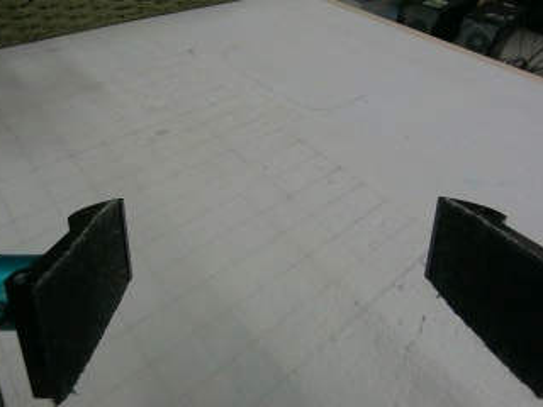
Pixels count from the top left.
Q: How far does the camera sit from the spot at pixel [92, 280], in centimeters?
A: 7.8 cm
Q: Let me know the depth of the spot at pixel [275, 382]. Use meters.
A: 0.153 m
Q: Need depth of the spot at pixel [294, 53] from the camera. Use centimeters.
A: 38.5 cm
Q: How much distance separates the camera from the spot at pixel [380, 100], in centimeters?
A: 32.8 cm
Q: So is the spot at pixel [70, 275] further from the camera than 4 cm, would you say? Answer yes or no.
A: Yes
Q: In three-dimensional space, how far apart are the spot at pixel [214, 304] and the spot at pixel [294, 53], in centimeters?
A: 29.7 cm
